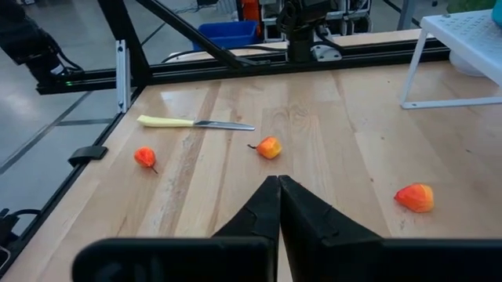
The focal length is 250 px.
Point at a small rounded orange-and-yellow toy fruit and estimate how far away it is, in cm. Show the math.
Position in the image: (269, 148)
Opposite edges: (262, 140), (270, 158)
Span in the image = √((270 − 262)² + (158 − 140)²) = 20 px
Actual span ≈ 2.7 cm
Depth = focal length × actual span / span in the image = 250 × 2.7 / 20 = 33.8 cm
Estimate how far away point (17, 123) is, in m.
2.207
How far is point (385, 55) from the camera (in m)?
0.519
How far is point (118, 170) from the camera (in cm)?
38.2
